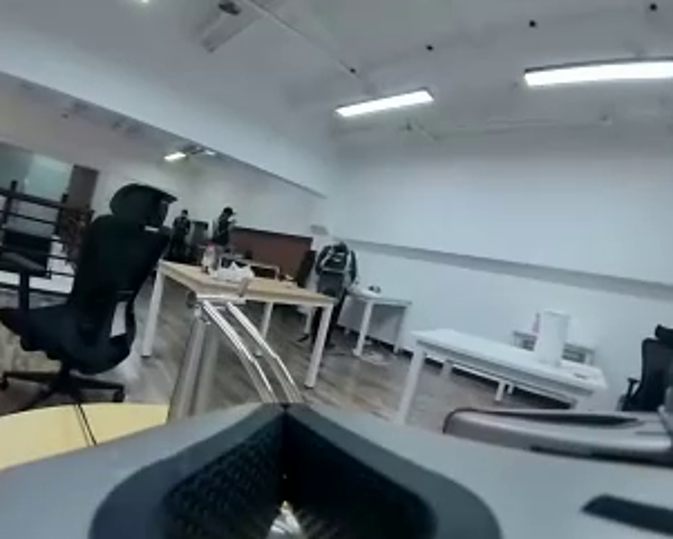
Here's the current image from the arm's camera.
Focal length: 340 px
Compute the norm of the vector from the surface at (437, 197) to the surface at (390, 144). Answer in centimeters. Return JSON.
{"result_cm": 125.4}

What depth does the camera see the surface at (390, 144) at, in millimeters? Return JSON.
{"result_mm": 5190}

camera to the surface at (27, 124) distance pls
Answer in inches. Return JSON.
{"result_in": 174.0}

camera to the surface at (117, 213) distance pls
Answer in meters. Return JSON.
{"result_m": 1.127}

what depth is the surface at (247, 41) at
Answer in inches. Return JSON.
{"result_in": 141.1}

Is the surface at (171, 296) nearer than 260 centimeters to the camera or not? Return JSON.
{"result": false}

